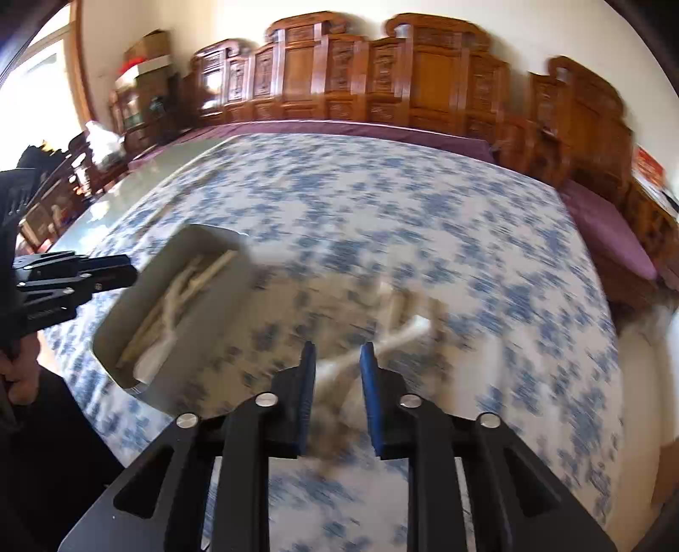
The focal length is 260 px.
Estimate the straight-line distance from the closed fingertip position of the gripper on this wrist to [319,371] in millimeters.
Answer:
81

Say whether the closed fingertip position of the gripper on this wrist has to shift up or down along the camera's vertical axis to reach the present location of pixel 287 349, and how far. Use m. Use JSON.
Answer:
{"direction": "down", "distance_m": 0.023}

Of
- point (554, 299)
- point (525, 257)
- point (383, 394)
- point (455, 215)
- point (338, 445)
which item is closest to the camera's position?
point (383, 394)

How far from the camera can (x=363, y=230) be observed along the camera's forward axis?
1.147 feet

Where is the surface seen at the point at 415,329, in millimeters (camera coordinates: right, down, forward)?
(75, 42, 244)

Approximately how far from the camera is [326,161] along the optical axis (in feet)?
1.674

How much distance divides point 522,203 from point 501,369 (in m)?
0.378

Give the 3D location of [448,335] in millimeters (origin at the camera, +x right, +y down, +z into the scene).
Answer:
(111, 49, 242)

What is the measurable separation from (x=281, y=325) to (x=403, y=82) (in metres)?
1.257

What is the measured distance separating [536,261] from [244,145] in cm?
75.0

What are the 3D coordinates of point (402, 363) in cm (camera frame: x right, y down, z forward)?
(5.9, 7.0, 22.7)

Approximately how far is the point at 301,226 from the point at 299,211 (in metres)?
0.041

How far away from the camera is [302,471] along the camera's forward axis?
168 mm

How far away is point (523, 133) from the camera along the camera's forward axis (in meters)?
0.548

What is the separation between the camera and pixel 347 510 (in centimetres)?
14.5

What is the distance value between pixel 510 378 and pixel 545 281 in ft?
0.562

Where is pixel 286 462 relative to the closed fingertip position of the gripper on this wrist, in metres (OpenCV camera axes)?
(-0.043, 0.104, 0.043)

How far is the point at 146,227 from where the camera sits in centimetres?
40.2

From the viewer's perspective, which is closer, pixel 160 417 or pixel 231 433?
pixel 231 433

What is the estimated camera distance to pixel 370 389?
89 millimetres

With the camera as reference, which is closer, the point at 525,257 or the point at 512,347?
the point at 512,347

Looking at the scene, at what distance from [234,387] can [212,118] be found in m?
1.864

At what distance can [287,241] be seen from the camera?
0.343 m

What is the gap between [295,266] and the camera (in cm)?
31.2

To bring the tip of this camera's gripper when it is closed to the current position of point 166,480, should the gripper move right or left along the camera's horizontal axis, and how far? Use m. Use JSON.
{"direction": "left", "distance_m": 0.044}

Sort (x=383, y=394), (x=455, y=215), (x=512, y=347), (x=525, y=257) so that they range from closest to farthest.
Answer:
(x=383, y=394), (x=512, y=347), (x=525, y=257), (x=455, y=215)

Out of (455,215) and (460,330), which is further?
(455,215)
